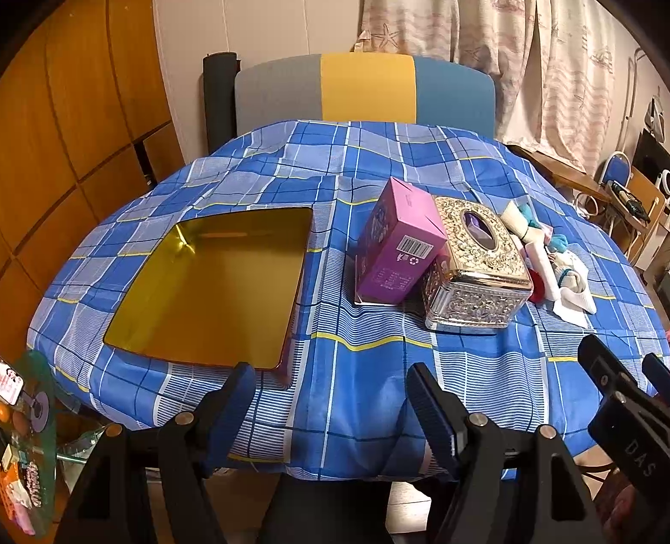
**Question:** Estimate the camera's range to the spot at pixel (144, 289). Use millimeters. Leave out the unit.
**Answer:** 354

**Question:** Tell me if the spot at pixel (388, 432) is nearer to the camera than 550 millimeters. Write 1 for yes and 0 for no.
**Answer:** 1

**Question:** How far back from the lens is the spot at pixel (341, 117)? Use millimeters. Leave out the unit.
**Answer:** 940

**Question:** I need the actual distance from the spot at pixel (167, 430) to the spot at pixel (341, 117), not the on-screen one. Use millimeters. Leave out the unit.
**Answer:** 1115

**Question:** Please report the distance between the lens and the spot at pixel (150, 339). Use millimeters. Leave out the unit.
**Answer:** 310

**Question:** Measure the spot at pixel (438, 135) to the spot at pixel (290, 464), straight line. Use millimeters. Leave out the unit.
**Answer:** 1013

